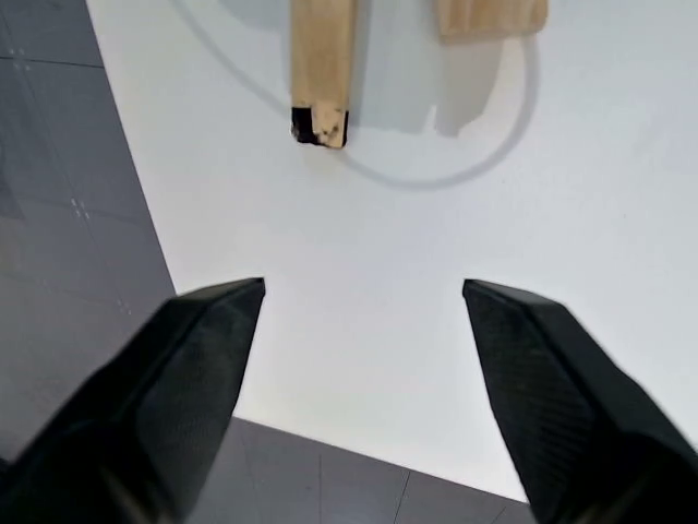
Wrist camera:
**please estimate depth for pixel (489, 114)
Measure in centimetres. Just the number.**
15.0

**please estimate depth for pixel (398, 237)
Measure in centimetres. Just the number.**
19.5

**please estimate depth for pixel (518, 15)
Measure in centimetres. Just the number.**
12.3

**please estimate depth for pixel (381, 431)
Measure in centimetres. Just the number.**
31.2

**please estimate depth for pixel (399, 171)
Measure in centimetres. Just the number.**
17.5

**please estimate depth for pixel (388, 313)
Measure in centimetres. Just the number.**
23.0

